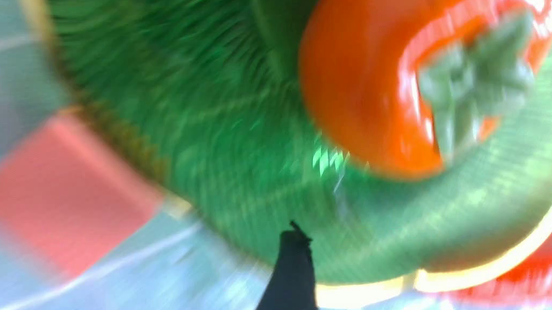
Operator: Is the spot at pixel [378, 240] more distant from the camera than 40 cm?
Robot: No.
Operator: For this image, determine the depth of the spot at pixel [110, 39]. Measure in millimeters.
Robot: 162 mm.
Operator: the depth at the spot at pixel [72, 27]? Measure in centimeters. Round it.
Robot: 15 cm.
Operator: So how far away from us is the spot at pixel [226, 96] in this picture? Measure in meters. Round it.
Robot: 0.18 m.
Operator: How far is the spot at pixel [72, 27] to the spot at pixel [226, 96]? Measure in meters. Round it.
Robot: 0.06 m.
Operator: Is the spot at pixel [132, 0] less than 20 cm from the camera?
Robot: Yes.
